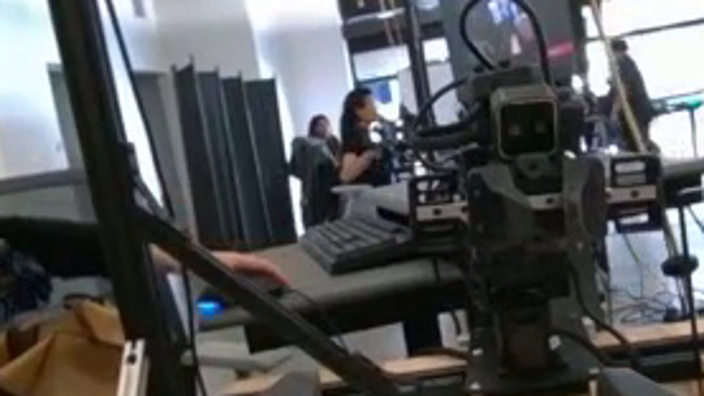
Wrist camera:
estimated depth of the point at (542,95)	23.8 inches
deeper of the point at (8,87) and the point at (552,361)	The point at (8,87)
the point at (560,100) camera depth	24.1 inches
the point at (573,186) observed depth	22.1 inches
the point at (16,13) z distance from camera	203.9 inches
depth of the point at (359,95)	194.6 inches
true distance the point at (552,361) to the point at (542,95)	10.9 inches
